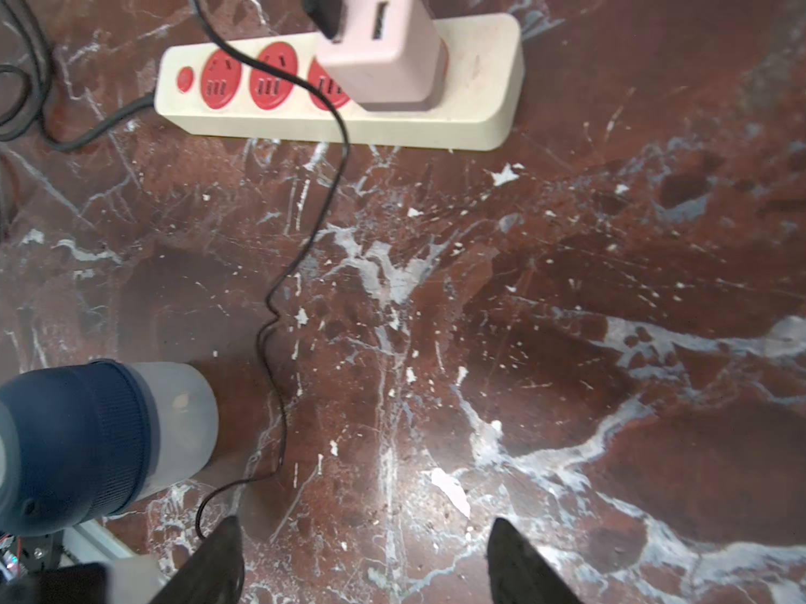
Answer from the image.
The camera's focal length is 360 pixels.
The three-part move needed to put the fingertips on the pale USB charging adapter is 0.006 meters right, 0.111 meters up and 0.101 meters forward.
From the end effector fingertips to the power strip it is 0.266 meters.
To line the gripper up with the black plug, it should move 0.014 meters left and 0.120 meters up.
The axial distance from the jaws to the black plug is 0.105 meters.
